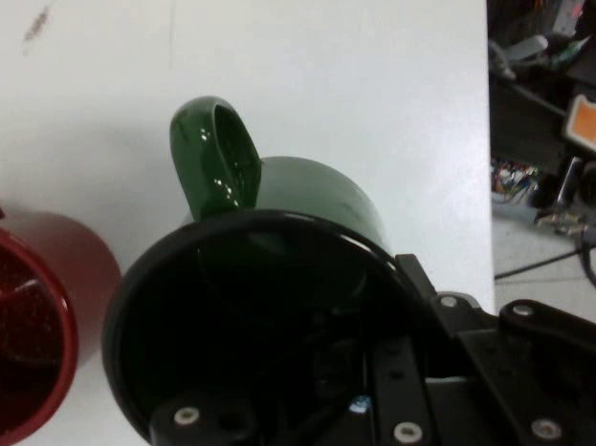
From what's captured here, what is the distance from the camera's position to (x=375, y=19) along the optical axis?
31.1 centimetres

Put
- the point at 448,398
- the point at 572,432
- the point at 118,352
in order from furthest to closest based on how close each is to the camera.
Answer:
1. the point at 118,352
2. the point at 448,398
3. the point at 572,432

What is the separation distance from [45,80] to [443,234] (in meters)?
0.231

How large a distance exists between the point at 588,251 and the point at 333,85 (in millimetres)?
1061

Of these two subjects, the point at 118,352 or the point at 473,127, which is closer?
the point at 118,352

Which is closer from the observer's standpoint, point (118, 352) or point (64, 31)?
point (118, 352)

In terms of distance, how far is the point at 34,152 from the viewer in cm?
31.6

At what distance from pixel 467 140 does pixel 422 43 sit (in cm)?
5.8

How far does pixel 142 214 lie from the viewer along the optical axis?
0.319 metres

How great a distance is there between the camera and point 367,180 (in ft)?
1.048

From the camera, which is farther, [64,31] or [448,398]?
[64,31]

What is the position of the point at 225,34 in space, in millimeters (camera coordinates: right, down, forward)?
(-39, -101, 310)

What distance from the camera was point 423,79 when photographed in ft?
1.029

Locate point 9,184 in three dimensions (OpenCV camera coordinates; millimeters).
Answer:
(-157, -21, 317)

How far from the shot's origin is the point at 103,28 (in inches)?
12.18

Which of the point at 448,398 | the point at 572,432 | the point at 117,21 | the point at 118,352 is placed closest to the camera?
the point at 572,432

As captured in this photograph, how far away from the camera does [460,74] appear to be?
1.028ft

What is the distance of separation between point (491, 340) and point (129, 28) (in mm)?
261

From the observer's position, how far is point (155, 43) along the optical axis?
0.310 metres

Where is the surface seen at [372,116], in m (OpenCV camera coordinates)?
(0.041, -0.058, 0.315)

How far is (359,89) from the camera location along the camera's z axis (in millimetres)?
314

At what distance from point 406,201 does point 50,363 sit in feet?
0.701

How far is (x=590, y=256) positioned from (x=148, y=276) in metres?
1.231
